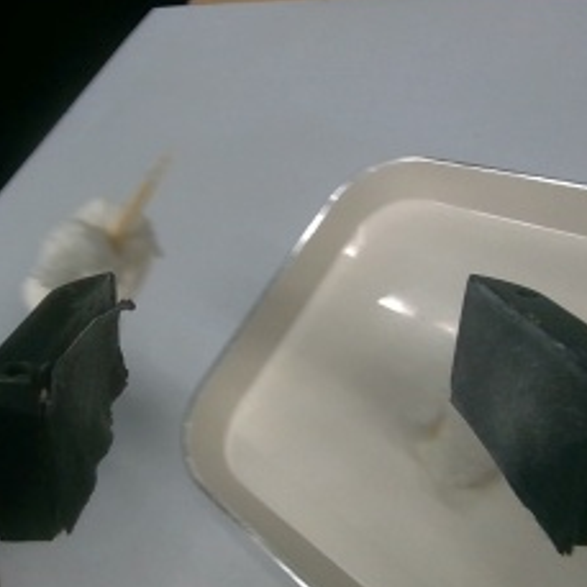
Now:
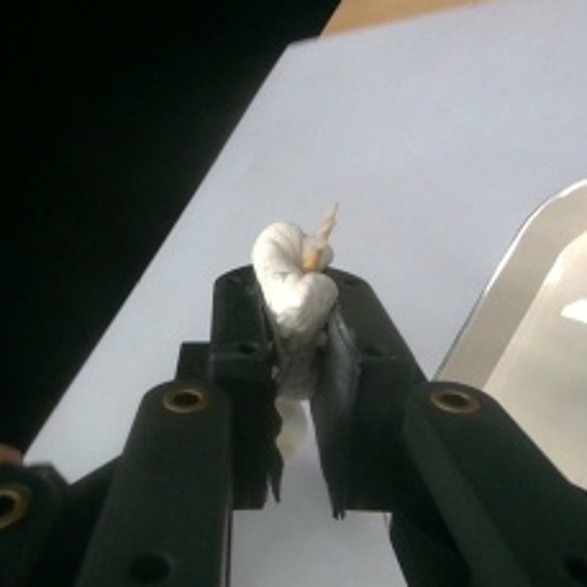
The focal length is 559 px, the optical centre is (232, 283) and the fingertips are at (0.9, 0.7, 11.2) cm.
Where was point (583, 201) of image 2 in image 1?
[385, 180]
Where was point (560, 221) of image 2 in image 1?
[365, 198]
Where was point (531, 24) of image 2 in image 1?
[371, 23]
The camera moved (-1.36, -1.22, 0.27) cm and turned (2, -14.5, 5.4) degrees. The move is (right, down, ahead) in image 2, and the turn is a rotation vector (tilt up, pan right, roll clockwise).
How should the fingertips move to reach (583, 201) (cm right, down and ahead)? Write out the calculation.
Same point in image 1: (385, 180)
Lens distortion: small
Corrected for the turn = (385, 180) rotated by (-2, 14.5, -5.4) degrees = (539, 168)
Parallax in x = 539 - 583 = -44 px
Pixels from centre = 539 - 232 = 307 px
Depth = (focal length * move right - pixels from centre * move ahead) / parallax = (559 * (-1.36) - 307 * 0.27) / (-44) = (-760.24 - 82.89) / (-44) = -843.13 / (-44) = 19.2 cm
Right of the camera ~ 12.2 cm
Down from the camera ~ -2.9 cm
From the fingertips = (right, down, depth) - fingertips = (12.2, -2.9, 19.2) - (0.9, 0.7, 11.2) = (11.3, -3.6, 8.0) cm
If I closed now, would that point be between the fingertips? no
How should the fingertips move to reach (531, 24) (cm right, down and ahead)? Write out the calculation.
Same point in image 1: (371, 23)
Lens distortion: small, but the point shifts too little to triangulate reliably
Depth by eye ~ 28.6 cm
Right of the camera ~ 15.5 cm
Down from the camera ~ -13.4 cm
From the fingertips = (right, down, depth) - fingertips = (15.5, -13.4, 28.6) - (0.9, 0.7, 11.2) = (14.6, -14.1, 17.4) cm
If I closed now, would that point be between the fingertips? no
